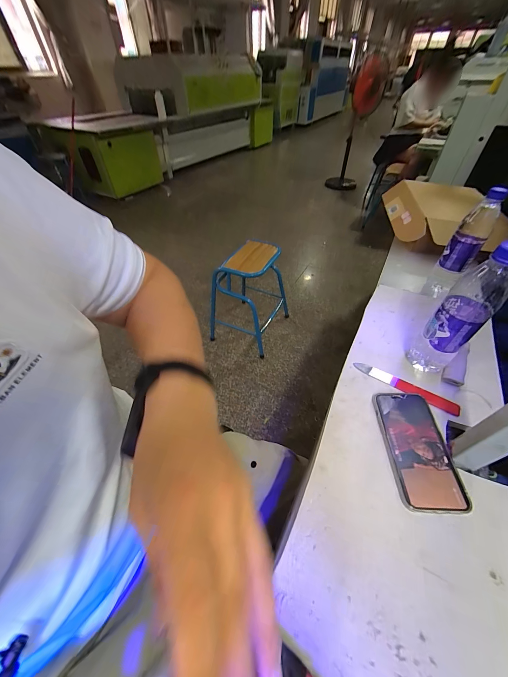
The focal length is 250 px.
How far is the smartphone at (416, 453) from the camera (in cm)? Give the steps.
Edge pixels: (390, 393), (441, 512)
Actual size across the view ≈ 18.8 cm
Size in pixels = √((441 − 390)² + (512 − 393)²) = 129 px
Distance from the camera = focal length × actual size ÷ size in pixels = 250 × 18.8 ÷ 129 = 36.4 cm
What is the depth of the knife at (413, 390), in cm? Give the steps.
Edge pixels: (353, 363), (460, 413)
Actual size across the view ≈ 20.4 cm
Size in pixels = √((460 − 353)² + (413 − 363)²) = 118 px
Distance from the camera = focal length × actual size ÷ size in pixels = 250 × 20.4 ÷ 118 = 43.2 cm
